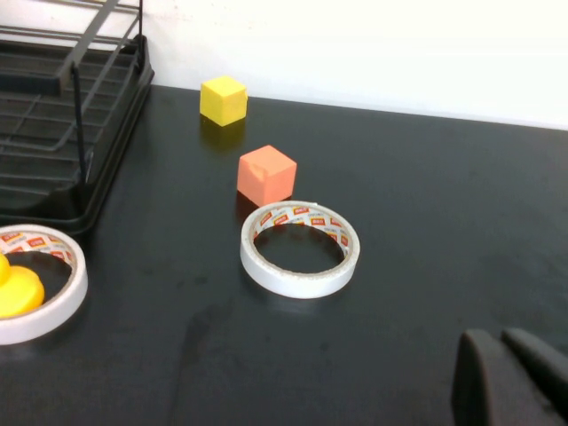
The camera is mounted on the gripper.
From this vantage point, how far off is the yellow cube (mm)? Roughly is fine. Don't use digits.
Five hundred ninety-five millimetres.

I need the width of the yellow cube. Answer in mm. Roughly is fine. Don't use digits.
Fifty-one millimetres.

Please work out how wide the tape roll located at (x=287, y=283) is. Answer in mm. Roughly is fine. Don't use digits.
One hundred four millimetres.

